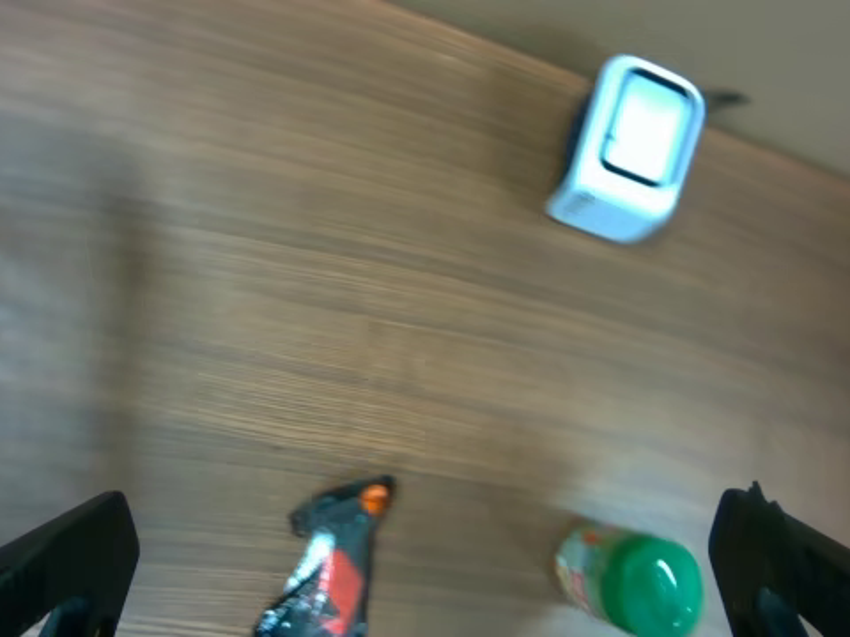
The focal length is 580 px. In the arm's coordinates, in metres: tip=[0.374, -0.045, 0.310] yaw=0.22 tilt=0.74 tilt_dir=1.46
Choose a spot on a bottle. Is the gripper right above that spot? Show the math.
Bottle: pixel (627, 572)
Where the gripper would land: (289, 472)
Offset right in the image ≈ 0.210 m
Offset up in the image ≈ -0.060 m
Image right, in the arm's axes = (cos(yaw), sin(yaw)) = (cos(0.22), sin(0.22)) = (0.976, 0.218)
Image up, in the arm's axes = (-sin(yaw), cos(yaw)) = (-0.218, 0.976)
Move = offset right × image right + offset up × image up = 0.210 × (0.976, 0.218) + (-0.060) × (-0.218, 0.976) = (0.218, -0.013) m
Target = tip + move = (0.374, -0.045) + (0.218, -0.013) = (0.592, -0.058) m
Length of the move = √(0.218² + (-0.013)²) = 0.218 m
Lined up (within 0.02 m)? 0.218 ≥ 0.02, so no
